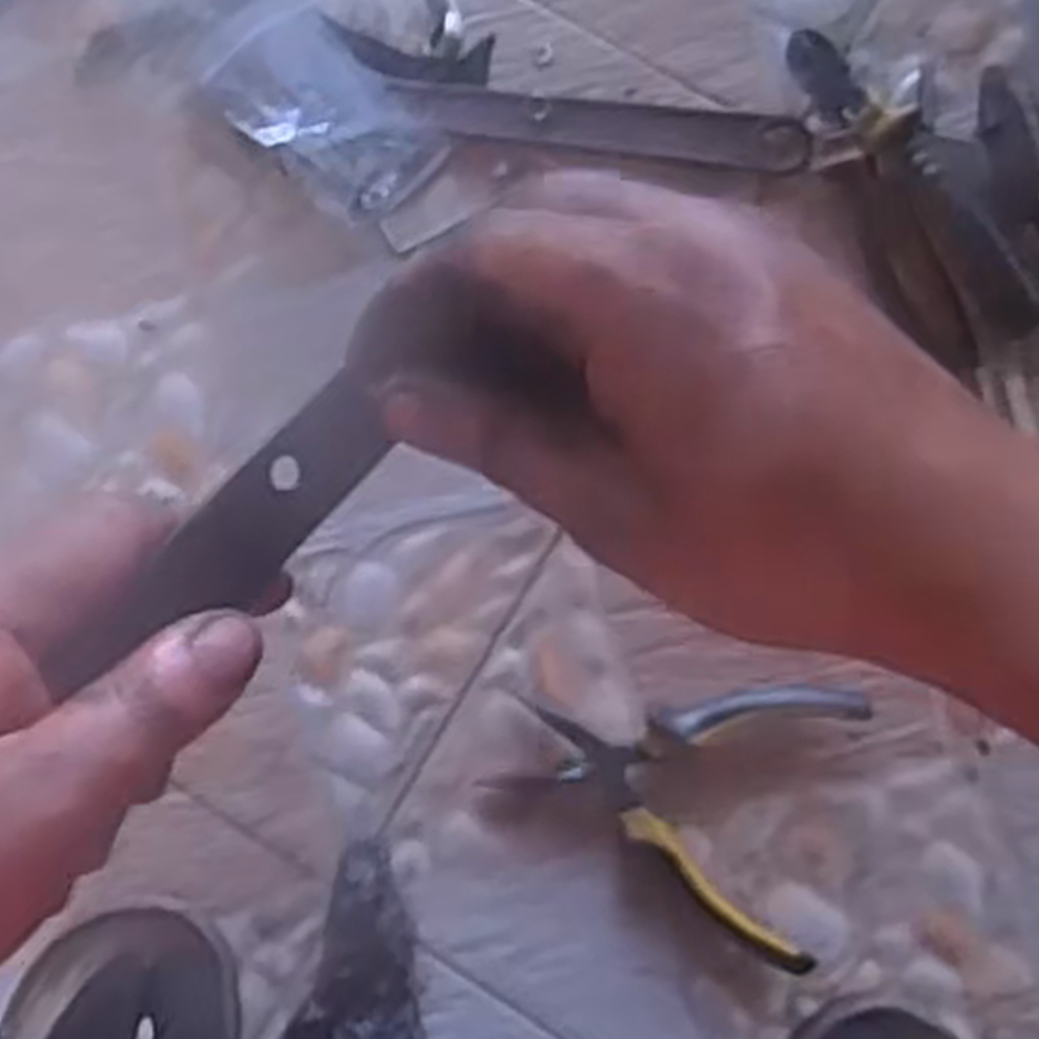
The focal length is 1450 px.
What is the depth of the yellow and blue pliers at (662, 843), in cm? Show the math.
Edges: (520, 705), (872, 705)
True span across the view: about 15.6 cm
Span in pixels = 872 - 520 = 352 px
Distance = focal length * true span / span in pixels = 1450 * 15.6 / 352 = 64.3 cm
